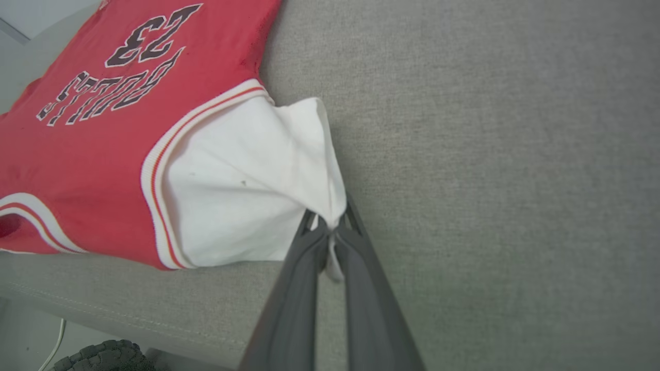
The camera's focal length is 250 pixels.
<question>Judge whether the point at (84,283) lies more than 8 centimeters away from the camera.</question>
<answer>yes</answer>
<question>Check if the point at (384,254) is closer to camera than the point at (359,14).</question>
<answer>yes</answer>
<question>Please report the distance between the lens and the point at (488,121). Use a full sentence.</question>
<answer>Relative to the camera, the point at (488,121) sits at a depth of 13.5 centimeters.</answer>
<question>Between the point at (84,283) and the point at (488,121), how far is it? Use a full sentence.</question>
<answer>The straight-line distance between the point at (488,121) and the point at (84,283) is 30.8 centimeters.</answer>
